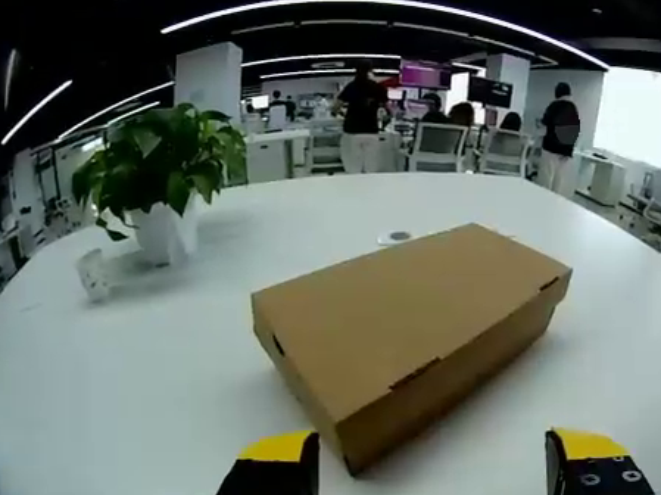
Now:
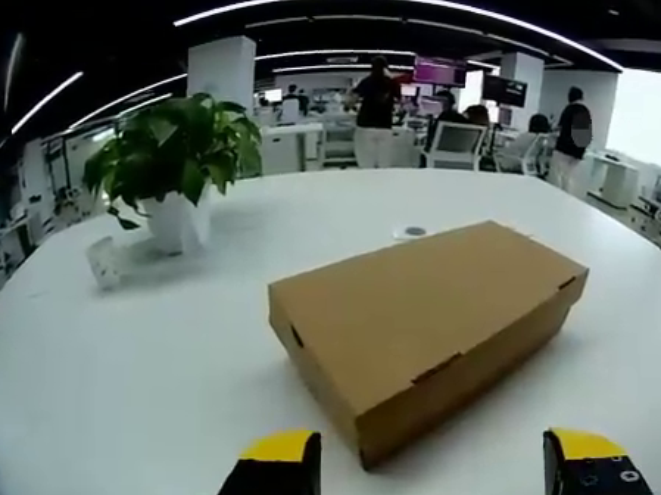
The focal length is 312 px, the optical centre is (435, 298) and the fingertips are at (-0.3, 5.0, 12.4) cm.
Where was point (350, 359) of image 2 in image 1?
[331, 366]
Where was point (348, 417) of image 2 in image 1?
[328, 424]
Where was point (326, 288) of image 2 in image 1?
[307, 296]
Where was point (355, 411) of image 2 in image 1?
[334, 419]
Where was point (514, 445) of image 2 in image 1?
[497, 450]
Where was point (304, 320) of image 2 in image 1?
[285, 329]
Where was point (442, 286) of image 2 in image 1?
[422, 291]
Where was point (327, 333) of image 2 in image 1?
[308, 341]
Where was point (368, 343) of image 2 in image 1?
[348, 350]
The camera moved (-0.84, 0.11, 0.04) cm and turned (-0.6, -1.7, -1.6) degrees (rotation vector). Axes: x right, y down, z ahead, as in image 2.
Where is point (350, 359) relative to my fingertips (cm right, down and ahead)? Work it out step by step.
Match in image 1: (331, 366)
Lens distortion: too large to triangulate
Estimated depth ≈ 18.8 cm
Right of the camera ≈ -5.3 cm
Down from the camera ≈ 3.8 cm
From the fingertips = (right, down, depth) - fingertips = (-5.3, 3.8, 18.8) - (-0.3, 5.0, 12.4) = (-5.0, -1.2, 6.4) cm
Between the fingers? no
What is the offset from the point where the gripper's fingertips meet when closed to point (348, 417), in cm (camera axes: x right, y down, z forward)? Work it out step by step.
Match in image 1: (328, 424)
Lens distortion: too large to triangulate
Estimated depth ≈ 16.9 cm
Right of the camera ≈ -5.1 cm
Down from the camera ≈ 7.0 cm
From the fingertips = (right, down, depth) - fingertips = (-5.1, 7.0, 16.9) - (-0.3, 5.0, 12.4) = (-4.8, 2.0, 4.5) cm
Between the fingers? no
